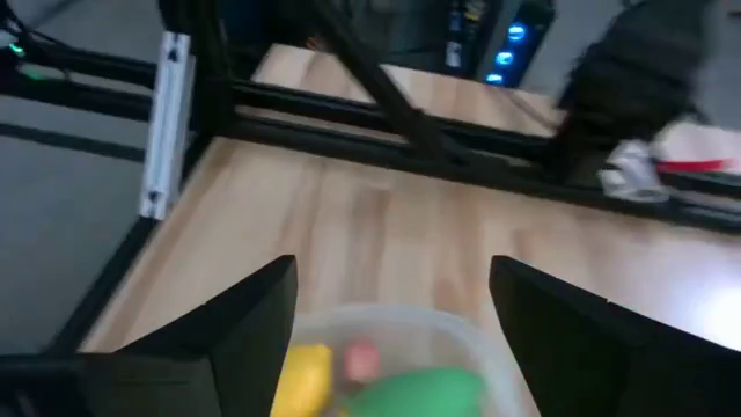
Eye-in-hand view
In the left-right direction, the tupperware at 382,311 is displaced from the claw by 0.1in to the left.
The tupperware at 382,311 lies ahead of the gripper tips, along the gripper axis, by 4.1in.
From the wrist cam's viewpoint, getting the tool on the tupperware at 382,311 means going down.
